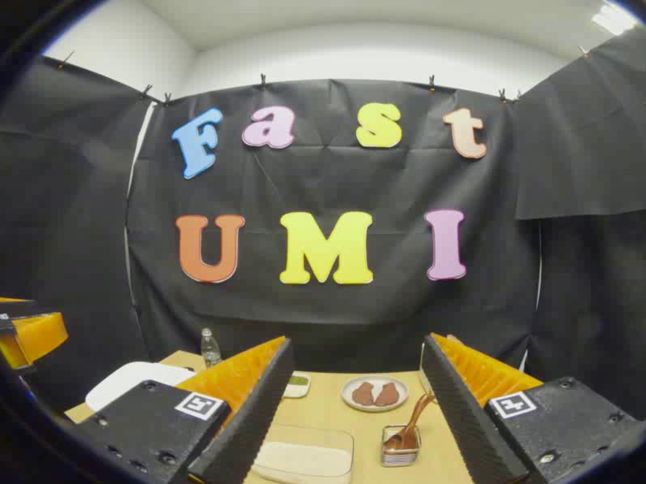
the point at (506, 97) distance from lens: 0.997 m
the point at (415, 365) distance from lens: 0.917 m
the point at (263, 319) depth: 0.983 m
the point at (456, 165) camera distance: 0.980 m
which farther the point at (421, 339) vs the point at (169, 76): the point at (169, 76)
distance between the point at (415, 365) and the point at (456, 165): 0.990 m
